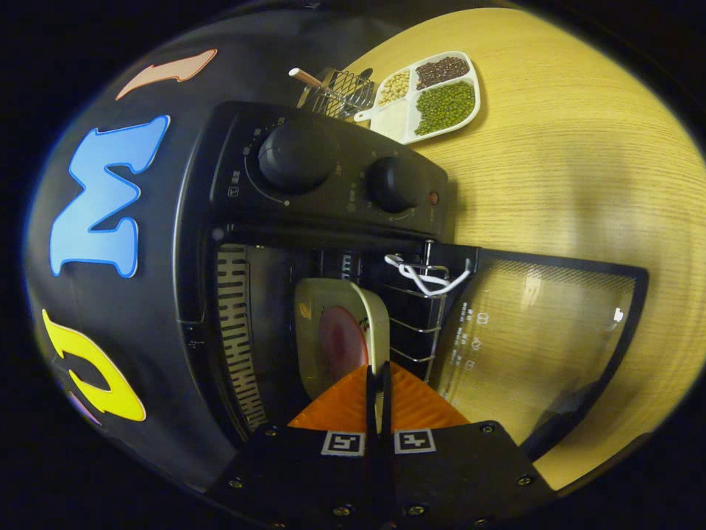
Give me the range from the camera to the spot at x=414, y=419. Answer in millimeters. 75
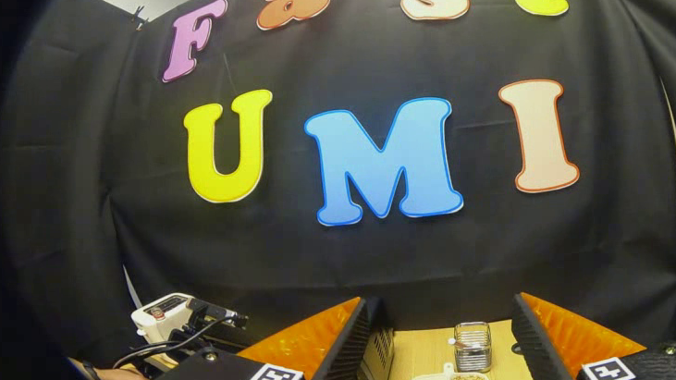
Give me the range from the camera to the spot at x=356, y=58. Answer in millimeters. 663
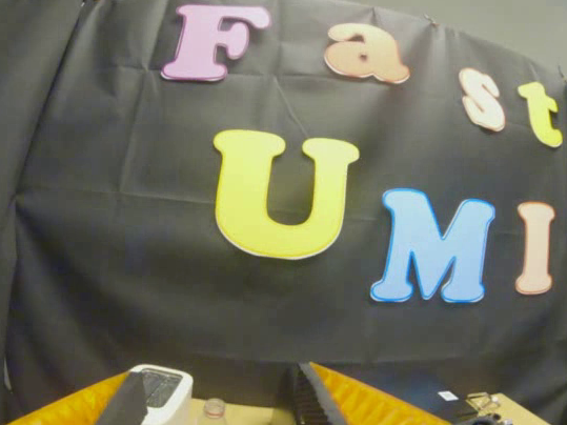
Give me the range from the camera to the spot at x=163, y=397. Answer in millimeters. 463
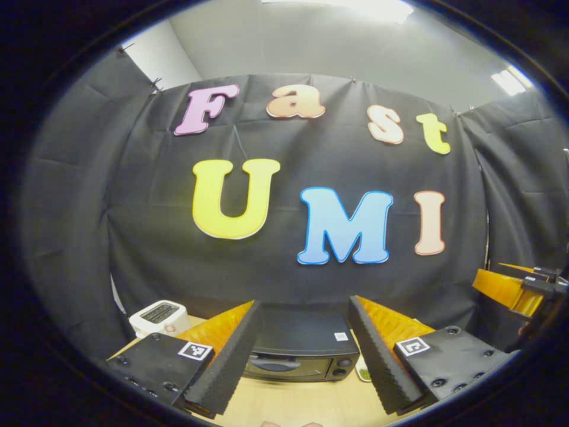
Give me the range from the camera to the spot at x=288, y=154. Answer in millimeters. 668
